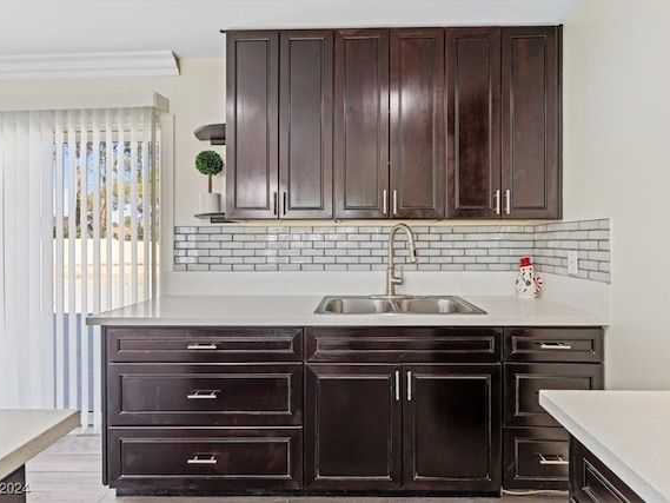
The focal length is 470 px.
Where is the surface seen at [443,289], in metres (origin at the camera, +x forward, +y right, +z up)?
(2.70, 0.63, -0.22)

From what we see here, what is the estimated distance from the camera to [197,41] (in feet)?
8.46

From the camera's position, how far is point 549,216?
2359 millimetres

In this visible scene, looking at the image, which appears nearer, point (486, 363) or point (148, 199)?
point (486, 363)

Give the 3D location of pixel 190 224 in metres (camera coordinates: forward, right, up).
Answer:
(2.79, -0.86, 0.16)

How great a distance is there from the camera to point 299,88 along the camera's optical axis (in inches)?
94.8

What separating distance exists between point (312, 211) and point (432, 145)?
2.29 feet

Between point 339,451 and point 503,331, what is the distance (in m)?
0.88

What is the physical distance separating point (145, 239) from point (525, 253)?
2.21m

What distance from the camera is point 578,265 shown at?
219 centimetres

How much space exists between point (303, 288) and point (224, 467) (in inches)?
41.0

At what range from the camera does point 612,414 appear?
39.9 inches

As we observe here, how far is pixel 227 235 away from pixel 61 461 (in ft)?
4.90

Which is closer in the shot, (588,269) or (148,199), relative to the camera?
(588,269)

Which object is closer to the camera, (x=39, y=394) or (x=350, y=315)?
(x=350, y=315)

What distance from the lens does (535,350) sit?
2006 mm

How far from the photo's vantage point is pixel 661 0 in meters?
1.58

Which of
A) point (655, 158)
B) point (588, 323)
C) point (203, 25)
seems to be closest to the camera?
point (655, 158)

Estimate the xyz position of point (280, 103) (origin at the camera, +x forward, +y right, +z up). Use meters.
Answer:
(2.42, -0.28, 0.76)

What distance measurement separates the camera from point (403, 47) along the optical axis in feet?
7.82

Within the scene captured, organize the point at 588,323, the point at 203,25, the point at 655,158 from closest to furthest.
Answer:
the point at 655,158 < the point at 588,323 < the point at 203,25

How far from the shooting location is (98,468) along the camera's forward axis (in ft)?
8.03

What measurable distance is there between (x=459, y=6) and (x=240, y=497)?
2.49 meters
